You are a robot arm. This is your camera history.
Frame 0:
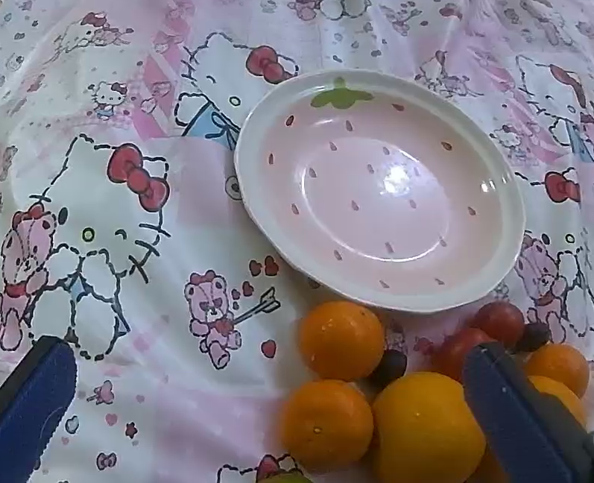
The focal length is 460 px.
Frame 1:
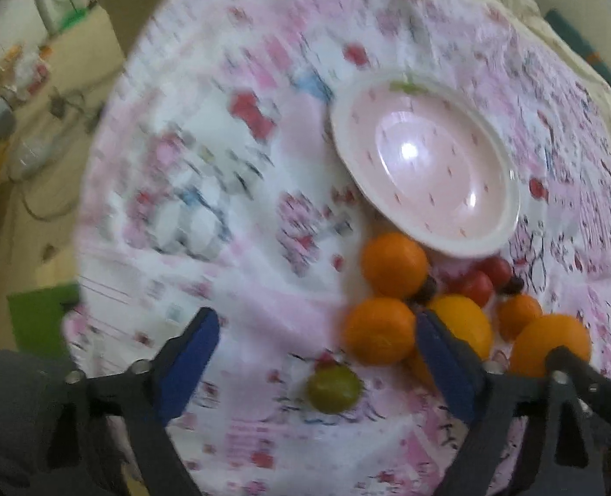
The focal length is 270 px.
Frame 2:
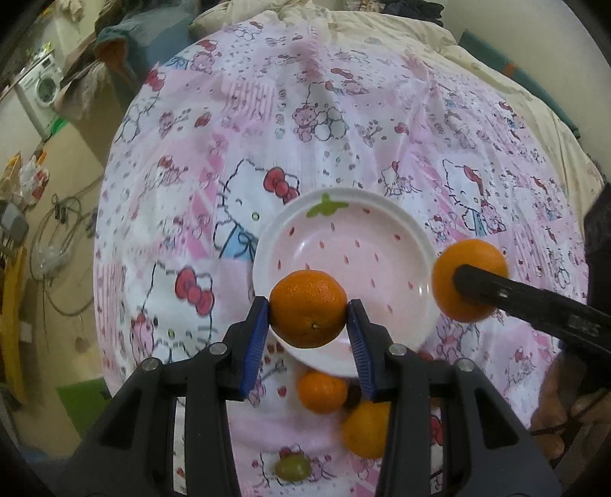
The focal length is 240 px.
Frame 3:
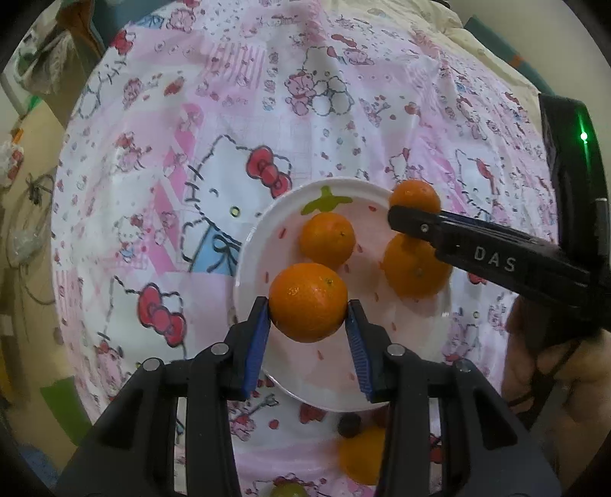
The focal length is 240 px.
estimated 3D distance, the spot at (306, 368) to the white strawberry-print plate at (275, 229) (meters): 0.11
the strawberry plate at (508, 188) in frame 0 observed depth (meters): 0.31
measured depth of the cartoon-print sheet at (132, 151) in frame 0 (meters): 0.26
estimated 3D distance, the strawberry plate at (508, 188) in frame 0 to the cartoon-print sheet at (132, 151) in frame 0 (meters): 0.26
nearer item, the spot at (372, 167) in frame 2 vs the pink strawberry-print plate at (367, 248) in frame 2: pink strawberry-print plate at (367, 248) in frame 2
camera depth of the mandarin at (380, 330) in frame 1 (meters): 0.14
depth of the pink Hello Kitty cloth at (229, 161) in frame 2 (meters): 0.27
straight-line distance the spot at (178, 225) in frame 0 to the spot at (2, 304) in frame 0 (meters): 0.11
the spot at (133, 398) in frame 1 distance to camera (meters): 0.05
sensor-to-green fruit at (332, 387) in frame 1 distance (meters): 0.13
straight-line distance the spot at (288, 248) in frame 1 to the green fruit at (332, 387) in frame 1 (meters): 0.09
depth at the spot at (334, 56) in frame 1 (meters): 0.23
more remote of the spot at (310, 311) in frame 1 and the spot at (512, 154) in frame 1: spot at (512, 154) in frame 1
